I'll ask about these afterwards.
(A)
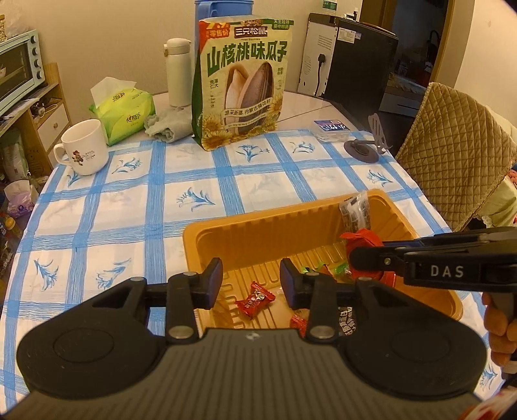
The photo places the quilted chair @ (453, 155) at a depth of 61 centimetres.
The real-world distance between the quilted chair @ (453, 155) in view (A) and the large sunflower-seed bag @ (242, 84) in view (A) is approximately 75 centimetres.
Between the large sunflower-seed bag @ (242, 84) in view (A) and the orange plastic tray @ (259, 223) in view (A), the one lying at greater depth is the large sunflower-seed bag.
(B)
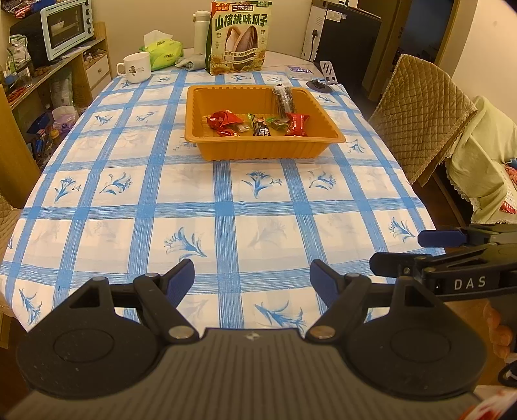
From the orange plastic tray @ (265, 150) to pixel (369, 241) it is 23 centimetres.
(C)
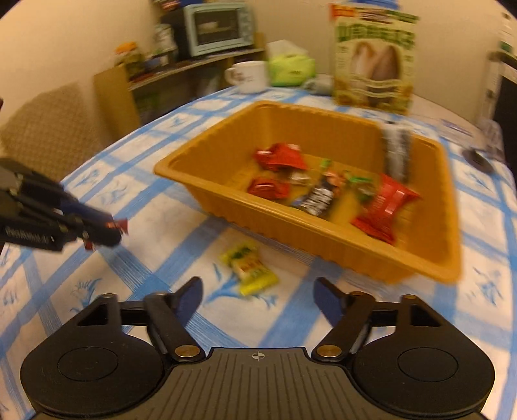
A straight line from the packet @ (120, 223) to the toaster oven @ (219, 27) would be 133 centimetres long.
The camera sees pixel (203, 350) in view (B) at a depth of 5 centimetres.
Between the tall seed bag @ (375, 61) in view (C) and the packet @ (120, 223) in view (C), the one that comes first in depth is the packet.
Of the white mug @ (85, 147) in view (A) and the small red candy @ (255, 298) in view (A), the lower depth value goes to the small red candy.
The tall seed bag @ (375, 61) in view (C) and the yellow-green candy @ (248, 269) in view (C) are 50 centimetres apart.
